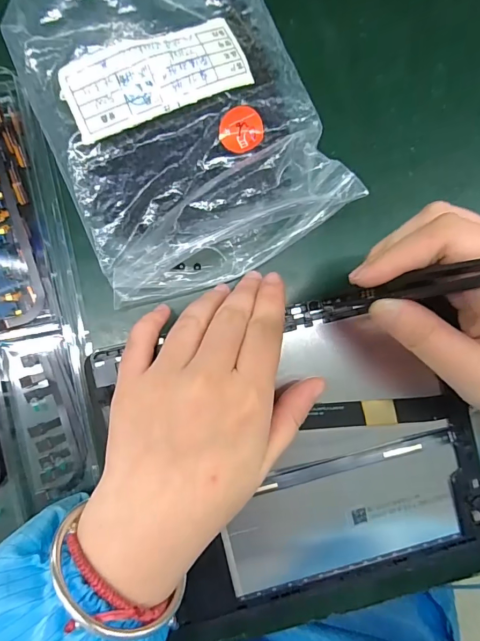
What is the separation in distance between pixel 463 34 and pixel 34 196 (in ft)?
0.90

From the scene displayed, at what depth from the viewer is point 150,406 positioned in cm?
16.8

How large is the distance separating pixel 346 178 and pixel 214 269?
84mm

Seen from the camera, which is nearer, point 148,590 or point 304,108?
point 148,590

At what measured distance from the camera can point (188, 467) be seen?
15.9 centimetres

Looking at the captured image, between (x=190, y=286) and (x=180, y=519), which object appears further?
(x=190, y=286)

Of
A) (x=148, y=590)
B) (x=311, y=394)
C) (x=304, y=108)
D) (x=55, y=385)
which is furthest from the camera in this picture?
(x=304, y=108)

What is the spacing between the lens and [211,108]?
0.751 ft

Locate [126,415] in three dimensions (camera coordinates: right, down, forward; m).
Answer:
(-0.049, 0.041, 0.170)

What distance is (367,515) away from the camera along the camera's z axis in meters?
0.21

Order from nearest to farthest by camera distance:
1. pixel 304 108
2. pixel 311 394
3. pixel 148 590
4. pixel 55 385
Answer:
pixel 148 590 < pixel 311 394 < pixel 55 385 < pixel 304 108

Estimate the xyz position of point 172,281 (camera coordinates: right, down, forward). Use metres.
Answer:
(-0.038, -0.021, 0.229)

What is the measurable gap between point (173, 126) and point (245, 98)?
4.2 cm

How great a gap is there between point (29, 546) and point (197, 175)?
0.661 ft

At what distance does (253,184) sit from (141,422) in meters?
0.13

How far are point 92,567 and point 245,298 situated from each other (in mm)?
136

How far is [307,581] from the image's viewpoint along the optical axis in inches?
8.10

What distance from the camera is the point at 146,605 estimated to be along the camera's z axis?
0.15 metres

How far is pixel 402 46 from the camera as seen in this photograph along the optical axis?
0.27 meters

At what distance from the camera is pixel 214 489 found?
16.2 cm

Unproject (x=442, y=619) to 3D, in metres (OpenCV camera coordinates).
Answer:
(0.170, 0.252, 0.326)

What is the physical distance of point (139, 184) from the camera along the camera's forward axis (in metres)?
0.22

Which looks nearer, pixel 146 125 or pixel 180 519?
pixel 180 519
